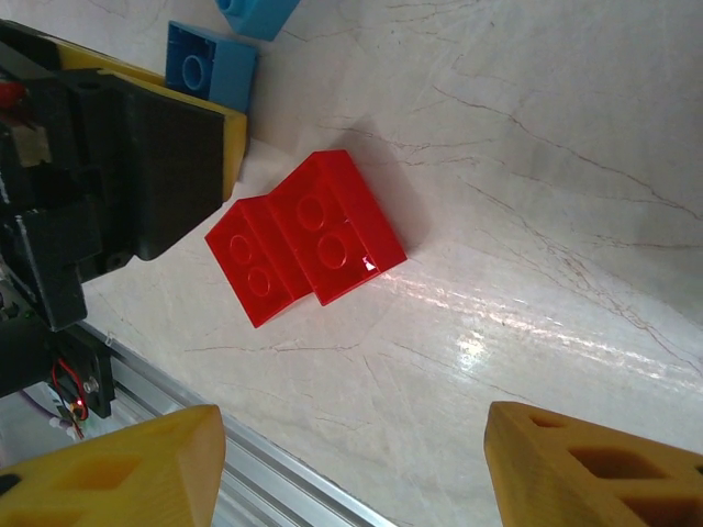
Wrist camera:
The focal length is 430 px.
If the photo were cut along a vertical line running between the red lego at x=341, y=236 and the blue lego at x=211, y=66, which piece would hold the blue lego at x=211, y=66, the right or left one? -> left
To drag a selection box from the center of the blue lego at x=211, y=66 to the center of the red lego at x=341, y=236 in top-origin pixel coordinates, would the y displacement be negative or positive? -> positive
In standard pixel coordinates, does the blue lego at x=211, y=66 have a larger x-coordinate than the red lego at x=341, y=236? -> no
